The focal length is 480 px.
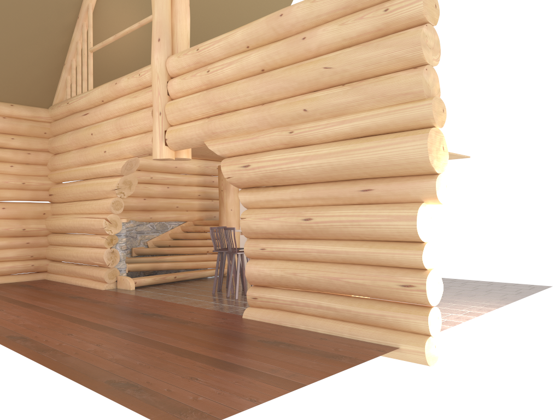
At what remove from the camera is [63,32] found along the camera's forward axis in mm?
11574

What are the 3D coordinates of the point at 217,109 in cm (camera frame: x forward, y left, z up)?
(789, 101, 164)

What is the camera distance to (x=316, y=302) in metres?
6.37

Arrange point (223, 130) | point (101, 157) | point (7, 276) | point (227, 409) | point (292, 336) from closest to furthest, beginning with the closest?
point (227, 409) → point (292, 336) → point (223, 130) → point (101, 157) → point (7, 276)

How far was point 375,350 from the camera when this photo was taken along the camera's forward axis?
534 centimetres

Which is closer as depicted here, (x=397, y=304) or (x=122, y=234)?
(x=397, y=304)

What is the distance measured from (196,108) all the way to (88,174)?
13.7 feet

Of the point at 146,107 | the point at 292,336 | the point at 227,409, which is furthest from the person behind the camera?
the point at 146,107

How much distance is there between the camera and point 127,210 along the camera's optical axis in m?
12.2

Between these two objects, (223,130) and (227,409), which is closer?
(227,409)

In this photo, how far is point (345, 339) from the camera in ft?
19.1

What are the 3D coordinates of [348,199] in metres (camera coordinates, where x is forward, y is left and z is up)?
(6.17, -0.87, 0.13)

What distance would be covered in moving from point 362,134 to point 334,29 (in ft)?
4.79

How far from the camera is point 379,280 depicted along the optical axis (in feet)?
18.6

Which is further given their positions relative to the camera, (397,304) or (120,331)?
(120,331)

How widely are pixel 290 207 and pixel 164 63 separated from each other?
3.99 meters

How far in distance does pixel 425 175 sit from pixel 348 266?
1.48 meters

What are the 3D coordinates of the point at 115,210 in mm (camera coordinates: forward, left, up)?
(10455, 3543, -18)

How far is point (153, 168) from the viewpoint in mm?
12637

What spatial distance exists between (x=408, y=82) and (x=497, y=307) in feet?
14.1

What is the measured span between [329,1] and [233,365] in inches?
183

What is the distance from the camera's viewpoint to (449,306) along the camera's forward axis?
25.9 ft

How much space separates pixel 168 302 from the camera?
864cm
